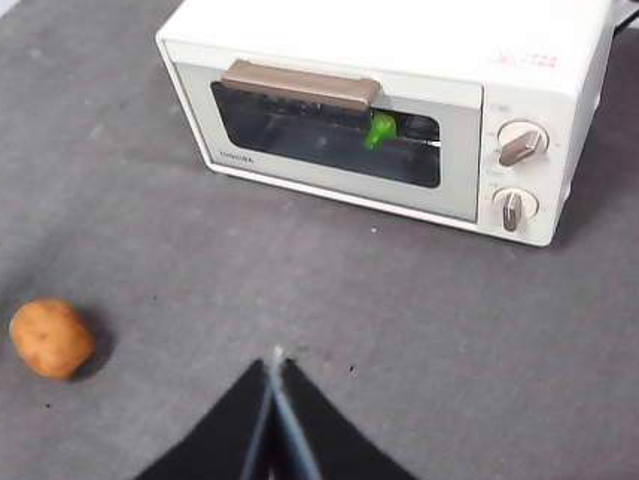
From the camera's viewpoint, the farther of the spot at pixel (358, 306) and the oven at (383, 75) is the spot at pixel (358, 306).
The potato at (52, 339) sits 59 cm from the camera.
In this photo, of the spot at pixel (495, 401) and the spot at pixel (322, 227), the more distant one is the spot at pixel (322, 227).
Checking the spot at pixel (408, 436) against the spot at pixel (149, 324), the farther from the camera turns out to be the spot at pixel (149, 324).
The photo places the spot at pixel (593, 3) at a depth of 53 cm.
In camera coordinates, the spot at pixel (481, 181) has a depth of 58 cm.
A string stretched from the potato at (52, 339) to the oven at (383, 75) would measure 36 cm.
